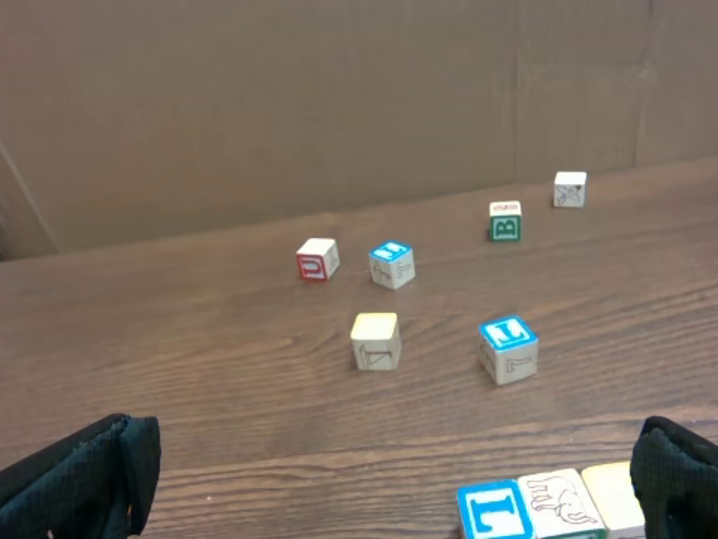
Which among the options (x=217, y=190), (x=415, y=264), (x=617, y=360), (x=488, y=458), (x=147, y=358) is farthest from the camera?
(x=217, y=190)

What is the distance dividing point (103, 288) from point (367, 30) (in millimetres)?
398

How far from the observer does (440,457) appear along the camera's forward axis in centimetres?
27.8

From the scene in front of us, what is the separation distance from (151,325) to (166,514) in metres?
0.214

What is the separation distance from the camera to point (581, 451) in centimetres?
26.4

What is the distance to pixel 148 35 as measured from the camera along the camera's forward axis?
53.2cm

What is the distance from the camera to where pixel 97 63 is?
0.550 meters

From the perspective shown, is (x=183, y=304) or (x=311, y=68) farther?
(x=311, y=68)

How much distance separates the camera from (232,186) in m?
0.619

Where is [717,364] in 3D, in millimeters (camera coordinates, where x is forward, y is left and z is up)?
(297, -228, -60)

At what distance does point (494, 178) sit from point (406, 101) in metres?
0.147

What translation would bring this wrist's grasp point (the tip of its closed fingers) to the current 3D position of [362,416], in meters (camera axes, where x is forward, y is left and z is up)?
(0.219, 0.000, -0.061)

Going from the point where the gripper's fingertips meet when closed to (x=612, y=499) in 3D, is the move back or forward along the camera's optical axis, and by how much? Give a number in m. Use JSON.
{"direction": "forward", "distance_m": 0.114}

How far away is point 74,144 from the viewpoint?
1.972 feet

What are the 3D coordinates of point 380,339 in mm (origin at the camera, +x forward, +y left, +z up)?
(334, -15, -48)

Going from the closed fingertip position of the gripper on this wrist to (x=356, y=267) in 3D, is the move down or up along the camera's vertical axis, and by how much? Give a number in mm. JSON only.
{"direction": "up", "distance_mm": 36}

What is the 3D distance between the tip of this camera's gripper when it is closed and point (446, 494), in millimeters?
189

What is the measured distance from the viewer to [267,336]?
0.409 meters

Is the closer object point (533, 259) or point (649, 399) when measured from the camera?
point (649, 399)

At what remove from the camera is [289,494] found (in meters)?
0.275

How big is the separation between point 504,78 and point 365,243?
243 millimetres

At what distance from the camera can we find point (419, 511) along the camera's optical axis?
252 millimetres

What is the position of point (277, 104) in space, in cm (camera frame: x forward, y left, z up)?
(56.3, 9.3, 19.1)

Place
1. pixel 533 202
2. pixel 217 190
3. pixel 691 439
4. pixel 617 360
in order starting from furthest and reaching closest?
pixel 217 190 > pixel 533 202 > pixel 617 360 > pixel 691 439

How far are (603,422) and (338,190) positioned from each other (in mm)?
423

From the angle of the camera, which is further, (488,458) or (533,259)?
(533,259)

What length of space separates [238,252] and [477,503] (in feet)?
1.334
